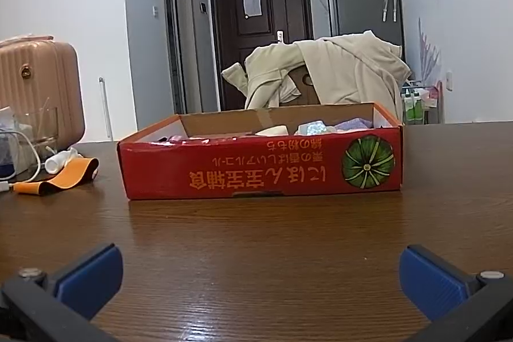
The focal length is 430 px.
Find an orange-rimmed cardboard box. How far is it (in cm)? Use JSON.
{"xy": [233, 161], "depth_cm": 46.2}
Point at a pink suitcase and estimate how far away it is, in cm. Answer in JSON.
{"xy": [27, 73], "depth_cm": 71.0}
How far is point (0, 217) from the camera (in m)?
0.453
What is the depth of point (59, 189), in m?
0.559
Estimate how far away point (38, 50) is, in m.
0.711
